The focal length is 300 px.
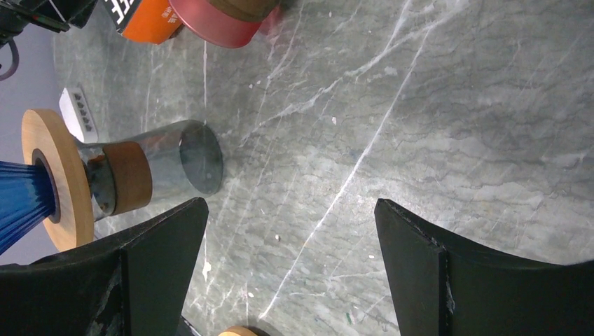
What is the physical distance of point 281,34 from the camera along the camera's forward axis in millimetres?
245

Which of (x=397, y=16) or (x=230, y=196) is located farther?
(x=230, y=196)

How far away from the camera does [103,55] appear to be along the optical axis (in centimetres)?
46.0

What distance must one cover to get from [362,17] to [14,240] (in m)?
0.293

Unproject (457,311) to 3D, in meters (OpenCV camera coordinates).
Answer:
(0.037, 0.034, 0.071)

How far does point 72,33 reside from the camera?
51.3cm

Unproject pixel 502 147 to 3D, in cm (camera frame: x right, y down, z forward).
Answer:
(11.1, -1.1, 16.7)

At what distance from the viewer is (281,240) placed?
0.959 ft

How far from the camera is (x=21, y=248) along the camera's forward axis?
670 millimetres

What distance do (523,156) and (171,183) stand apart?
10.92 inches

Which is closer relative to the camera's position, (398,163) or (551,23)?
(551,23)

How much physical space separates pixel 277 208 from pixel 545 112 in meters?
0.210

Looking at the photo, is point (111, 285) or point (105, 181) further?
point (105, 181)

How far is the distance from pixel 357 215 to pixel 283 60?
0.138m

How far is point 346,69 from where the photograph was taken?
21.6 centimetres

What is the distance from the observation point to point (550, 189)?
158 mm

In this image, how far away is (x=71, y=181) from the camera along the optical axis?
0.666ft
